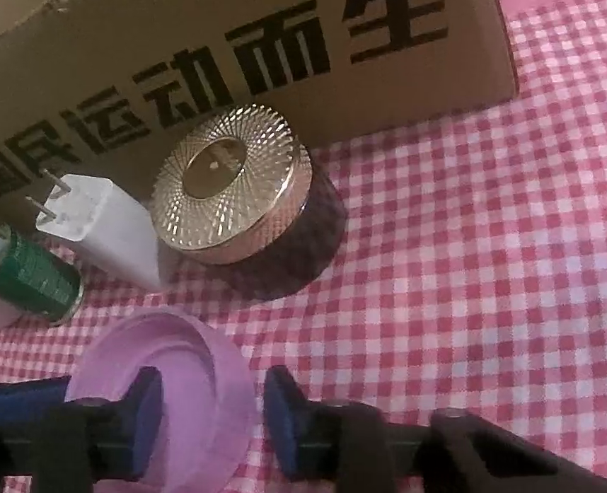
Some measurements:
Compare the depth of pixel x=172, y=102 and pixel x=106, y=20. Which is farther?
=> Pixel x=172, y=102 is further.
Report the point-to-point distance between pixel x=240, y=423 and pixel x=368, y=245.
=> approx 2.8 in
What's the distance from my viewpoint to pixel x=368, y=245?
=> It's about 6.9 in away.
